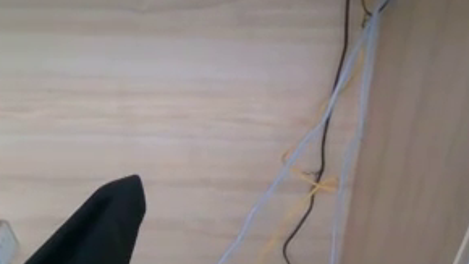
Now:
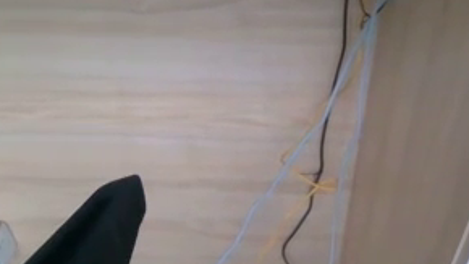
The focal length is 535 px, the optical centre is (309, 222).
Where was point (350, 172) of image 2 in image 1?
[351, 172]
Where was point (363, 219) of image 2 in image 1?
[364, 219]
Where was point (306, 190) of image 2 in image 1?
[307, 189]
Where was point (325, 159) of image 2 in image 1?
[326, 158]
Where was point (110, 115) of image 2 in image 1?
[111, 115]
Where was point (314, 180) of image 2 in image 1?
[315, 180]
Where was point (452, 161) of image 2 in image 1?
[453, 161]
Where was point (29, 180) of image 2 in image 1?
[30, 179]
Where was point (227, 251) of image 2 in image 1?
[227, 251]
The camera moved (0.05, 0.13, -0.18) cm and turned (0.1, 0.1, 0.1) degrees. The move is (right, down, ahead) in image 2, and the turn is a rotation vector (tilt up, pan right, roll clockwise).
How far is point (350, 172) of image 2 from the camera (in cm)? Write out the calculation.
Match in image 1: (351, 172)
Lens distortion: small
Without the rotation = (351, 172) rotated by (-0.1, -0.1, -0.1) degrees = (350, 173)
Disparity in y = 173 - 172 = 1 px, too small to triangulate
Estimated depth ≈ 100.2 cm
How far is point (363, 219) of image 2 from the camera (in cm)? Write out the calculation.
Match in image 1: (364, 219)
Lens distortion: small
Without the rotation = (364, 219) rotated by (-0.1, -0.1, -0.1) degrees = (363, 220)
Disparity in y = 220 - 219 = 1 px, too small to triangulate
Estimated depth ≈ 89.6 cm
